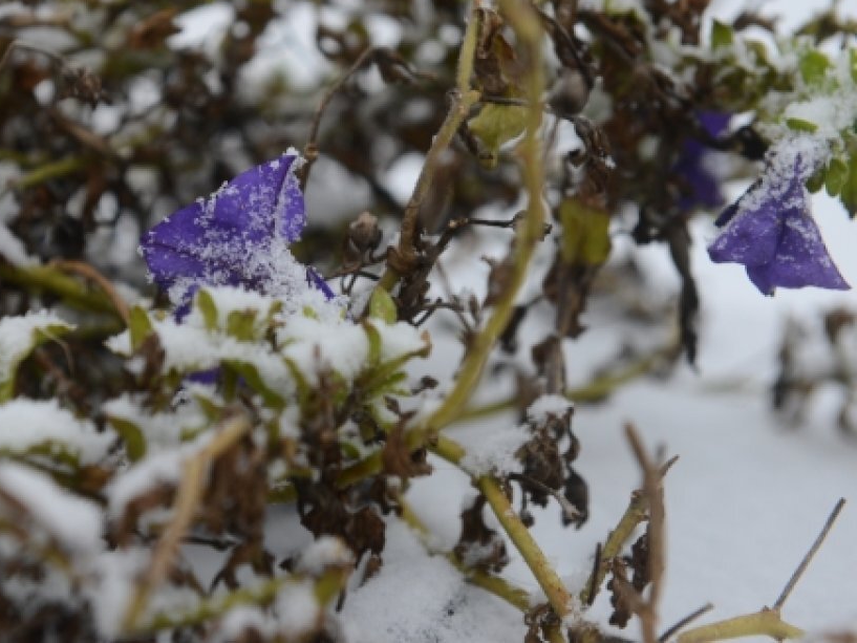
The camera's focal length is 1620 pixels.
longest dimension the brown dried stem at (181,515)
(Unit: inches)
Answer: 1.9
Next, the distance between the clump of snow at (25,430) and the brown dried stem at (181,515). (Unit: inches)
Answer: 2.2
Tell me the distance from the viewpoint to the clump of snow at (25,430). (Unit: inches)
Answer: 14.7
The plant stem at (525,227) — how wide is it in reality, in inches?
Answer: 0.2
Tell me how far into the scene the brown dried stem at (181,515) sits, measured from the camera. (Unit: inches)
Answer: 13.1
